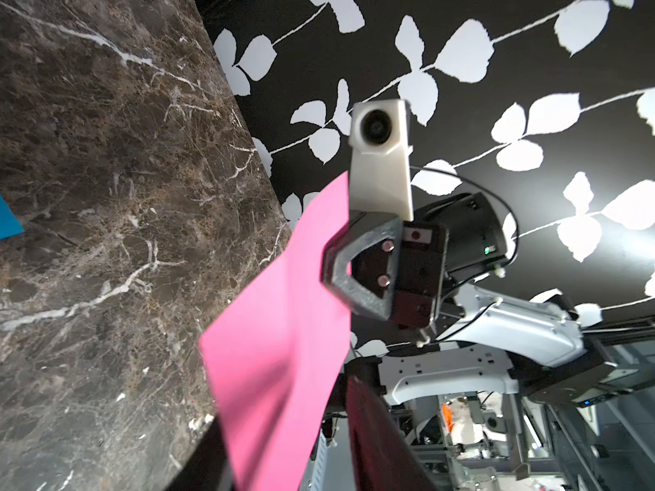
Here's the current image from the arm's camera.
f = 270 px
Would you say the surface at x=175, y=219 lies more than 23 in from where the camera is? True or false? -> false
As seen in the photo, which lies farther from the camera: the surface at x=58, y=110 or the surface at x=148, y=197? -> the surface at x=148, y=197
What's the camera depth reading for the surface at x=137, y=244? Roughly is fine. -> roughly 11 in
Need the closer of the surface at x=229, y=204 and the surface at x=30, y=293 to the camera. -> the surface at x=30, y=293
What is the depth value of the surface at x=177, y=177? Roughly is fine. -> roughly 14 in
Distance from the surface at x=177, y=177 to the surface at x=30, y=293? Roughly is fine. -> roughly 8 in
